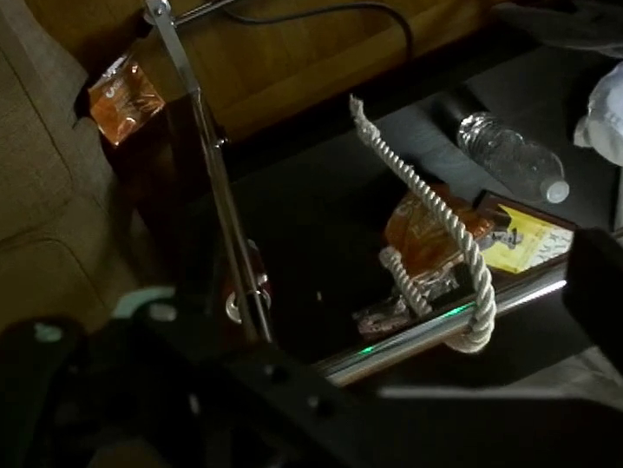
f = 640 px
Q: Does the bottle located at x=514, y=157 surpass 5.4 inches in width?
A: no
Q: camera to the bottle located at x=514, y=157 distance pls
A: roughly 29.4 inches
